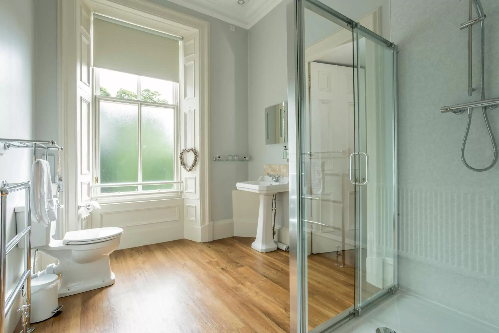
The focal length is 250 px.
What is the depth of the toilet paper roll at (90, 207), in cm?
274.0
